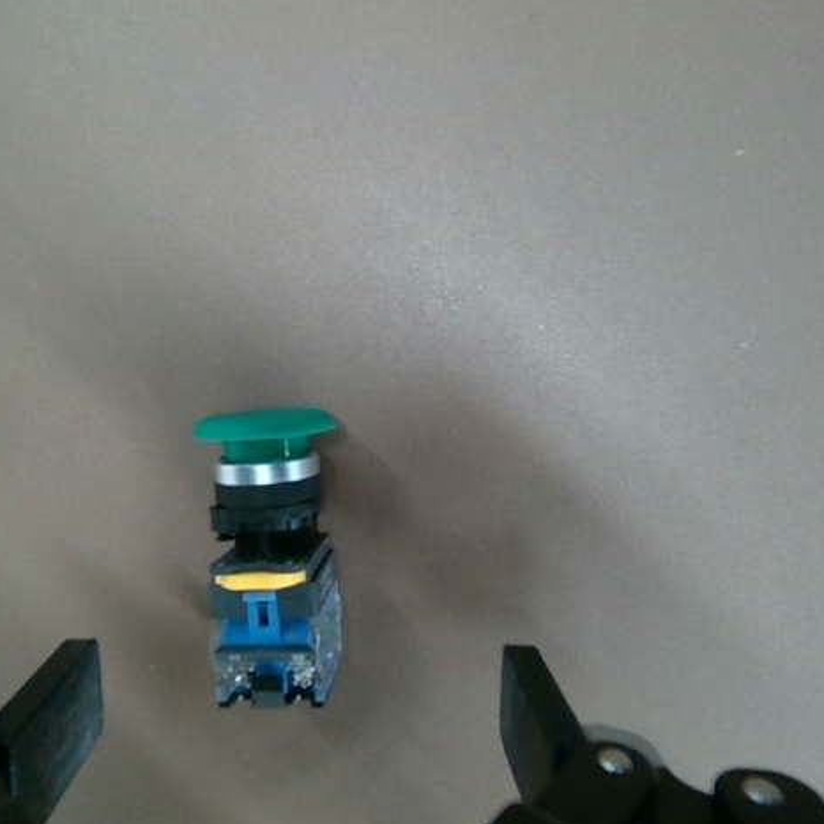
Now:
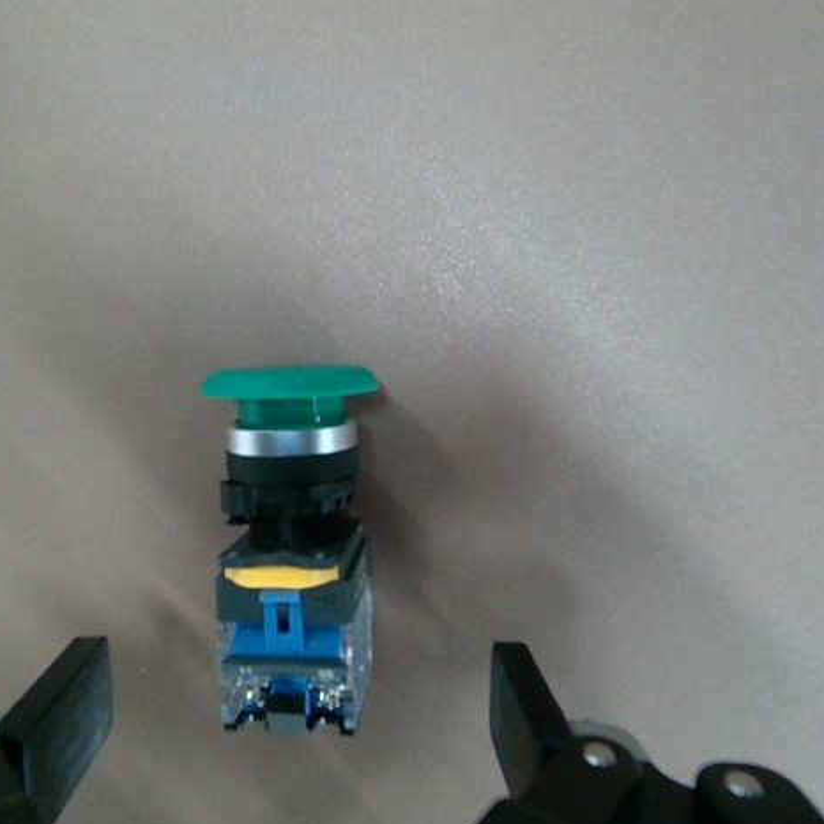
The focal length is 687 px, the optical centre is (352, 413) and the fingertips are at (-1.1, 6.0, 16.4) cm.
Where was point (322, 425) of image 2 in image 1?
[291, 458]
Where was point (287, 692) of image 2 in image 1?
[268, 674]
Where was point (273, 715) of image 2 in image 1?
[258, 693]
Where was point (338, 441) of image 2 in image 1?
[304, 470]
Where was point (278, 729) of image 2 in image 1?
[262, 705]
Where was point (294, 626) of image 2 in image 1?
[272, 620]
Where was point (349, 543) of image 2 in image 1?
[315, 552]
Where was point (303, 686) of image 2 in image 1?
[281, 669]
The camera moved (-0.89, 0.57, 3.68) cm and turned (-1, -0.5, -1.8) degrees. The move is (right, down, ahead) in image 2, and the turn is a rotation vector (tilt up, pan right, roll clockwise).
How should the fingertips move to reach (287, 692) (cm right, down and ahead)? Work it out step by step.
Match in image 1: (268, 674)
Lens distortion: small
Corrected for the turn = (268, 674) rotated by (1, 0.5, 1.8) degrees = (267, 657)
Disparity in y = 657 - 692 = -35 px
Pixels from centre = 657 - 413 = 244 px
Depth = (focal length · move down - pixels from centre · move ahead) / disparity = (687 · 0.57 - 244 · 3.68) / (-35) = (391.59 - 897.92) / (-35) = -506.33 / (-35) = 14.5 cm
Right of the camera = (x - centre x) · depth / focal length = (287 - 352) · 14.5 / 687 = -1.4 cm
Down from the camera = (y - centre y) · depth / focal length = (692 - 413) · 14.5 / 687 = 5.9 cm
Offset = (right, down, depth) - fingertips = (-1.4, 5.9, 14.5) - (-1.1, 6.0, 16.4) = (-0.3, -0.1, -1.9) cm
Is that point where the fingertips would close? yes
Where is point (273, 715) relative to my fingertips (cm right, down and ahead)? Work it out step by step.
Match in image 1: (258, 693)
Lens distortion: small
Corrected for the turn = (258, 693) rotated by (1, 0.5, 1.8) degrees = (256, 676)
Disparity in y = 676 - 715 = -39 px
Pixels from centre = 676 - 413 = 263 px
Depth = (focal length · move down - pixels from centre · move ahead) / disparity = (687 · 0.57 - 263 · 3.68) / (-39) = (391.59 - 967.84) / (-39) = -576.25 / (-39) = 14.8 cm
Right of the camera = (x - centre x) · depth / focal length = (273 - 352) · 14.8 / 687 = -1.7 cm
Down from the camera = (y - centre y) · depth / focal length = (715 - 413) · 14.8 / 687 = 6.5 cm
Offset = (right, down, depth) - fingertips = (-1.7, 6.5, 14.8) - (-1.1, 6.0, 16.4) = (-0.6, 0.5, -1.6) cm
Is that point where the fingertips would close? yes
